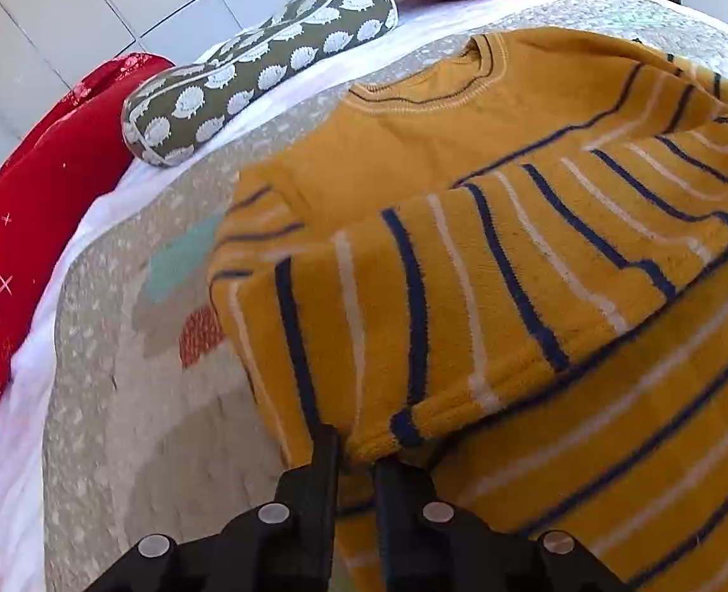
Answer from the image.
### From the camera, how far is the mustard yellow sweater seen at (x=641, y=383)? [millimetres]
116 mm.

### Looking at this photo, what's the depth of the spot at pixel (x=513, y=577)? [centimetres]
5.9 cm.

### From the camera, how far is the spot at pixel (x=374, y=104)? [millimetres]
284 mm.

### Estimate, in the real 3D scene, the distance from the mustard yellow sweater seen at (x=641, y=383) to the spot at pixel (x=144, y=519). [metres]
0.249 m.

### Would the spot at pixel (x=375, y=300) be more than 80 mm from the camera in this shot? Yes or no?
Yes.

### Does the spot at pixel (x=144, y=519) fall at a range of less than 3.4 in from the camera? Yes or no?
No.

